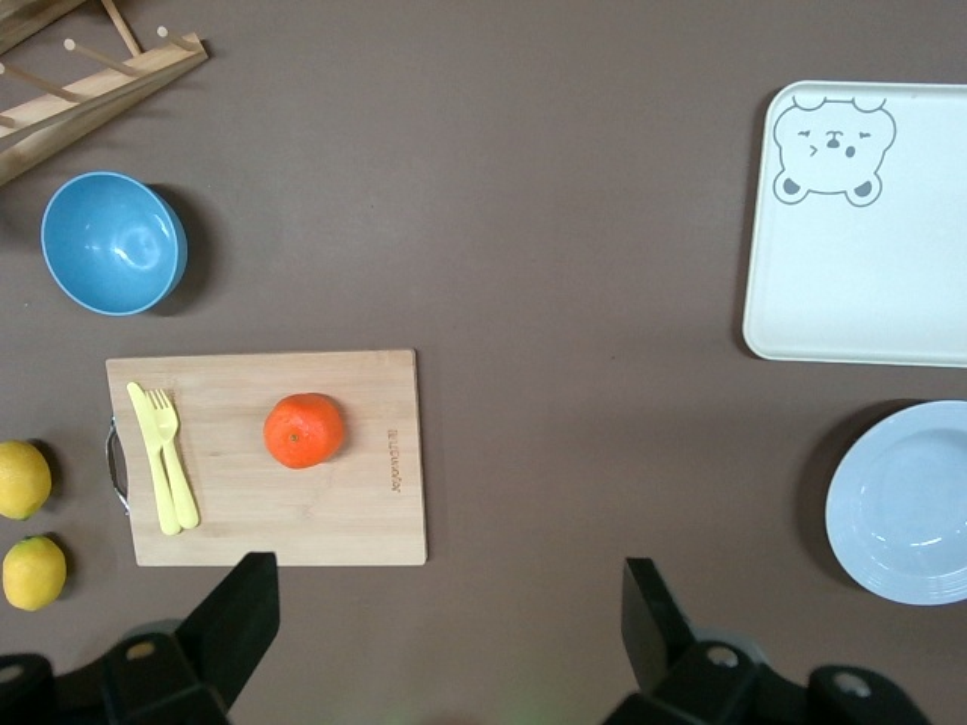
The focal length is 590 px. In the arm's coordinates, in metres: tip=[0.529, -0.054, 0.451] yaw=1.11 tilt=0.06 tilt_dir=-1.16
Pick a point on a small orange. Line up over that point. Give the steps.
Small orange: at (304, 431)
Going straight down, the gripper lands at: (496, 369)
Offset right in the image ≈ -0.183 m
Offset up in the image ≈ -0.048 m
Image right, in the arm's axes = (cos(yaw), sin(yaw)) = (cos(1.11), sin(1.11)) = (0.445, 0.896)
Image up, in the arm's axes = (-sin(yaw), cos(yaw)) = (-0.896, 0.445)
Move = offset right × image right + offset up × image up = -0.183 × (0.445, 0.896) + (-0.048) × (-0.896, 0.445) = (-0.038, -0.185) m
Target = tip + move = (0.529, -0.054) + (-0.038, -0.185) = (0.491, -0.239) m
Distance to move = √((-0.038)² + (-0.185)²) = 0.189 m
Lined up to begin with (within 0.02 m)? 0.189 ≥ 0.02, so no
